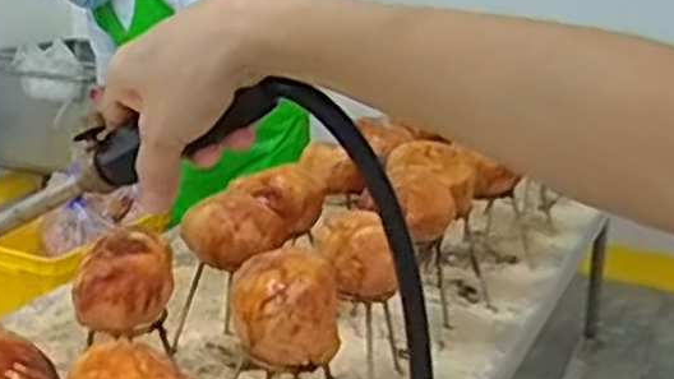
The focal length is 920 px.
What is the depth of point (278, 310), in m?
0.908
